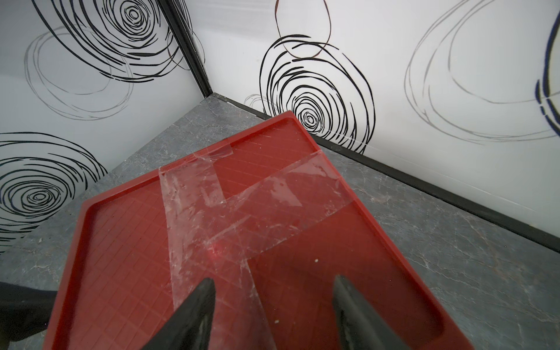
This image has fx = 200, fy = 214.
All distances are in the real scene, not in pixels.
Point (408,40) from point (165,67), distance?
Estimated: 0.640 meters.
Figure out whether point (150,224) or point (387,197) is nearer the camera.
Should be point (150,224).
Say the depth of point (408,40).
0.280 meters or so.
